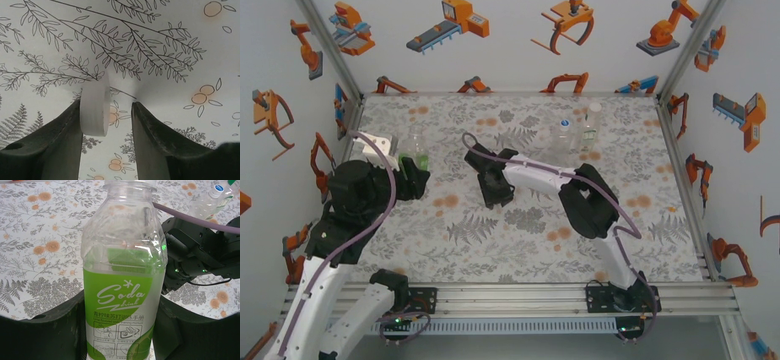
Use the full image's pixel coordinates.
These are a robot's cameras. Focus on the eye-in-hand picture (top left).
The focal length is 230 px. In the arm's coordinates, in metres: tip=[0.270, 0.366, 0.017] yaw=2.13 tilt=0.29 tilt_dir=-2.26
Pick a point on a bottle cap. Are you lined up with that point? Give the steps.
Bottle cap: at (95, 108)
Going straight down, the gripper lands at: (107, 105)
Offset right in the image ≈ -0.005 m
Offset up in the image ≈ 0.013 m
Image right, in the arm's axes = (cos(yaw), sin(yaw)) = (cos(2.13), sin(2.13)) = (-0.531, 0.848)
Image up, in the arm's axes = (-sin(yaw), cos(yaw)) = (-0.848, -0.531)
Move = offset right × image right + offset up × image up = -0.005 × (-0.531, 0.848) + 0.013 × (-0.848, -0.531) = (-0.008, -0.011) m
Goal = tip + move = (0.270, 0.366) + (-0.008, -0.011) = (0.262, 0.355) m
Distance to move = √((-0.008)² + (-0.011)²) = 0.014 m
Lined up (within 0.02 m)? 0.014 < 0.02, so yes
